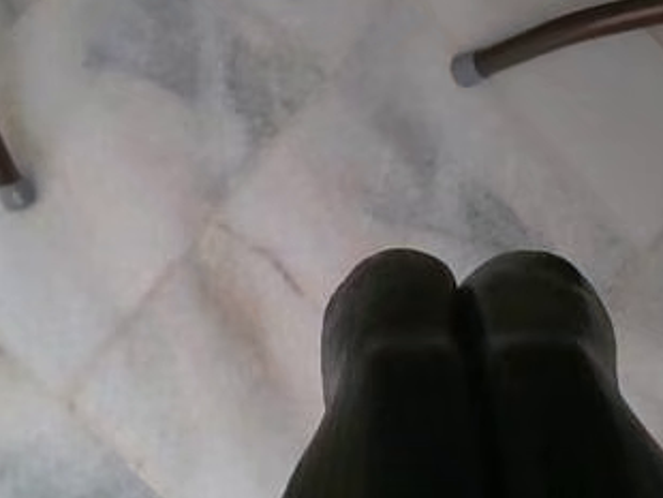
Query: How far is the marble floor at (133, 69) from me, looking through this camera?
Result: 76.5 cm
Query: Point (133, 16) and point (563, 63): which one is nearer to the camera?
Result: Point (563, 63)
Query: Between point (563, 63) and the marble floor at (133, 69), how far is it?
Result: 35.9 cm
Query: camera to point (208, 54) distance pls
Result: 74.7 cm
